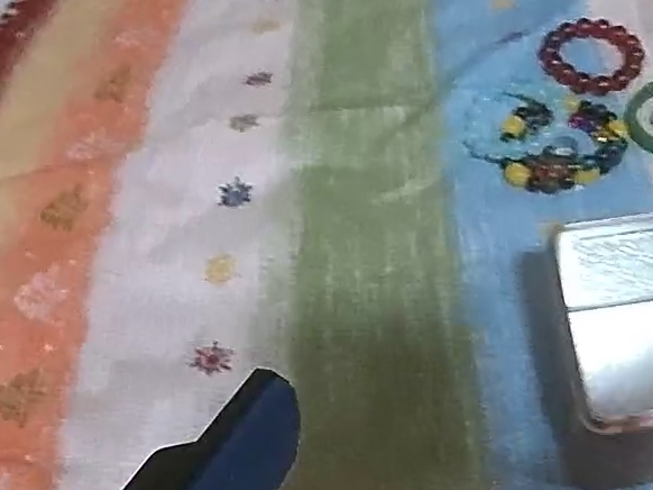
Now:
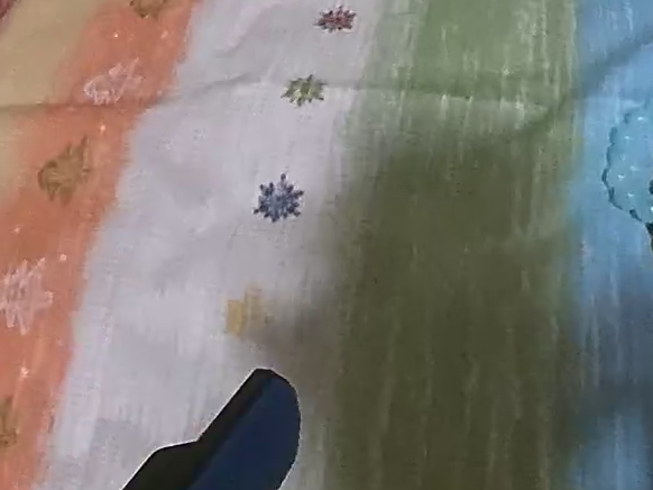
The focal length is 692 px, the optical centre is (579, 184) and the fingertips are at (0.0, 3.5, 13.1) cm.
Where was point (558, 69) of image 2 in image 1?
[423, 82]
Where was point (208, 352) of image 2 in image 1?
[196, 298]
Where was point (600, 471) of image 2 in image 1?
[487, 315]
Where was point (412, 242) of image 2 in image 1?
[334, 203]
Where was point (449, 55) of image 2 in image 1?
[344, 87]
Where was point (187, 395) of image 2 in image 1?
[185, 327]
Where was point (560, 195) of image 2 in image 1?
[435, 157]
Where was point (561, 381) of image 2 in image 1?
[451, 268]
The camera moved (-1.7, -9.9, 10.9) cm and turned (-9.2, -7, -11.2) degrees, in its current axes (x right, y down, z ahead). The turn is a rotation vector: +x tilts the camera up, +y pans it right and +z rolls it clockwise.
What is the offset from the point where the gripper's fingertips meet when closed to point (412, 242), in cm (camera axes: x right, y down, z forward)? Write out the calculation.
In image 1: (334, 203)
Lens distortion: small
With the camera's turn undone = (334, 203) rotated by (9.2, 7, 11.2) degrees = (434, 54)
Disparity in y = 54 − 242 = -188 px
Pixels from centre = 54 − 184 = -130 px
Depth = (focal length × move down − pixels from centre × move ahead) ÷ disparity = (692 × (-9.9) − (-130) × 10.9) ÷ (-188) = (-6850.8 − (-1417)) ÷ (-188) = -5433.8 ÷ (-188) = 28.9 cm
Right of the camera = (x − centre x) × depth ÷ focal length = (412 − 579) × 28.9 ÷ 692 = -7.0 cm
Down from the camera = (y − centre y) × depth ÷ focal length = (242 − 184) × 28.9 ÷ 692 = 2.4 cm
From the fingertips = (right, down, depth) − fingertips = (-7.0, 2.4, 28.9) − (0.0, 3.5, 13.1) = (-7.0, -1.1, 15.8) cm
Would closing now pinch that exact spot? no
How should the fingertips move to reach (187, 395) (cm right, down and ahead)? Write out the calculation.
In image 1: (185, 327)
Lens distortion: too large to triangulate
Depth by eye ≈ 23.2 cm
Right of the camera ≈ -15.4 cm
Down from the camera ≈ 8.3 cm
From the fingertips = (right, down, depth) − fingertips = (-15.4, 8.3, 23.2) − (0.0, 3.5, 13.1) = (-15.4, 4.8, 10.1) cm
Would closing now pinch that exact spot? no
